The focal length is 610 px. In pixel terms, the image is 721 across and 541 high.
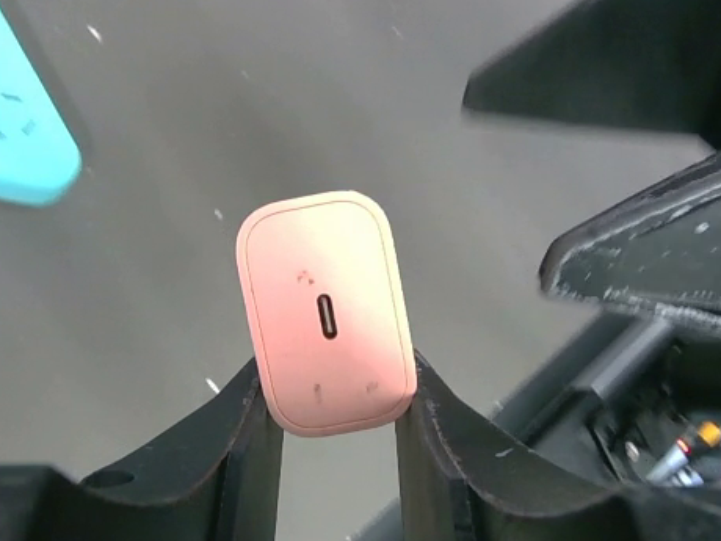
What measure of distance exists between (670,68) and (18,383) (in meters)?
0.283

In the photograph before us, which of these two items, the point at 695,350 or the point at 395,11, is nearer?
the point at 395,11

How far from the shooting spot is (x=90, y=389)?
0.281m

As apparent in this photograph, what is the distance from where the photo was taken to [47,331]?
275 mm

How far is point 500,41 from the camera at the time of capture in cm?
43.2

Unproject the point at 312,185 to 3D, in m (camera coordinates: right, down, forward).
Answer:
(-0.027, -0.048, 0.350)

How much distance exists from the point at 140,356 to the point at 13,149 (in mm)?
110

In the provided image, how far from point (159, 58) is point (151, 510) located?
31.1 cm

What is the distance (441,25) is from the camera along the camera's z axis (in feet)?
1.336

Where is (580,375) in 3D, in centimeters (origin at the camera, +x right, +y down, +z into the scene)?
(15.8, 7.6, 44.4)

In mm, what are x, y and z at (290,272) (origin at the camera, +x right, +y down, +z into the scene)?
(-12, 0, 106)

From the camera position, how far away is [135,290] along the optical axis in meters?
0.296

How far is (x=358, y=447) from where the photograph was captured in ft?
1.140

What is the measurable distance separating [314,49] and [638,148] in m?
0.283

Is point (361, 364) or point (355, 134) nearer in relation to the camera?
point (361, 364)

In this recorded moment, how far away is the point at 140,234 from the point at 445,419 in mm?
241

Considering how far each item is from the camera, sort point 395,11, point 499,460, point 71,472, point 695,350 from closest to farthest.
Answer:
point 499,460 → point 71,472 → point 395,11 → point 695,350

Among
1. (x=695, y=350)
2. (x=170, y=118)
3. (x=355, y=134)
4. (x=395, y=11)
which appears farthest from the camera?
(x=695, y=350)

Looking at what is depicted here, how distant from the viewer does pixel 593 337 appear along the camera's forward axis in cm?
44.9

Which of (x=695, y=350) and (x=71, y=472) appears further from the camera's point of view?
(x=695, y=350)

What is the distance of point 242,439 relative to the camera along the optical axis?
8.9cm

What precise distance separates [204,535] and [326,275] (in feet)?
0.179

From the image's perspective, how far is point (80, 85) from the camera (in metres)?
0.293
